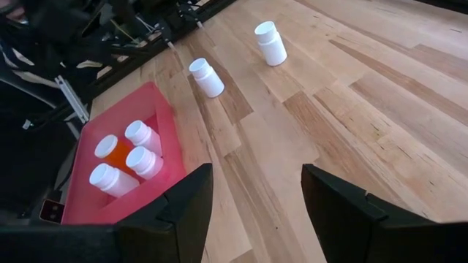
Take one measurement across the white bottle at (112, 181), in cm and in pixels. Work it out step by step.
Actual size ≈ 3.8 cm
Endpoints: (107, 192), (119, 170)
Apparent size = √((119 - 107)² + (192 - 170)²) = 25 px
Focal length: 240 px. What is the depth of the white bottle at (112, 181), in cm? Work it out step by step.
Distance from the camera = focal length × actual size / apparent size = 240 × 3.8 / 25 = 36.5 cm
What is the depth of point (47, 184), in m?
2.190
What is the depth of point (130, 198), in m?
0.342
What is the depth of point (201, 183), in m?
0.085
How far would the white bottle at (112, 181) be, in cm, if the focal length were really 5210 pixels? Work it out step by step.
Distance from the camera = focal length × actual size / apparent size = 5210 × 3.8 / 25 = 791.9 cm
